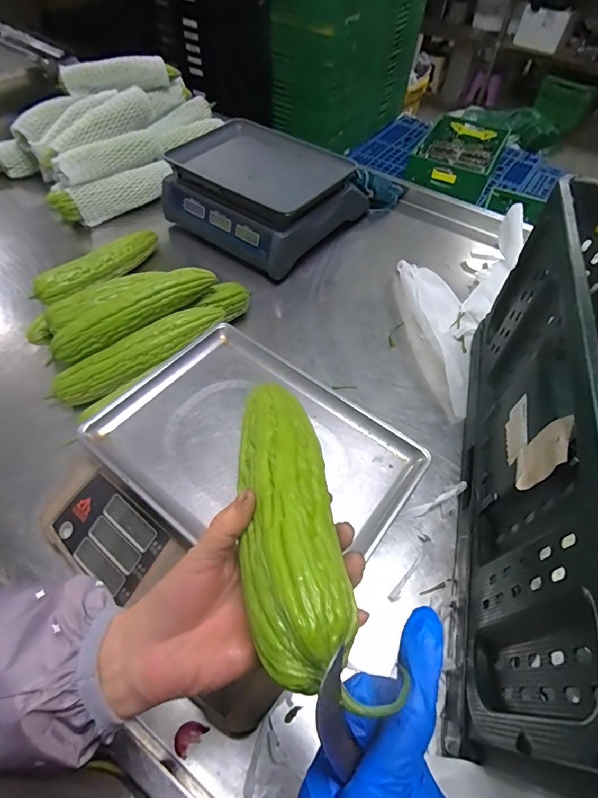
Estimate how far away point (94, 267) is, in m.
0.760
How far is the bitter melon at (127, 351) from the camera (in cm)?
63.7
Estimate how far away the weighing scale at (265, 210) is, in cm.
89.6
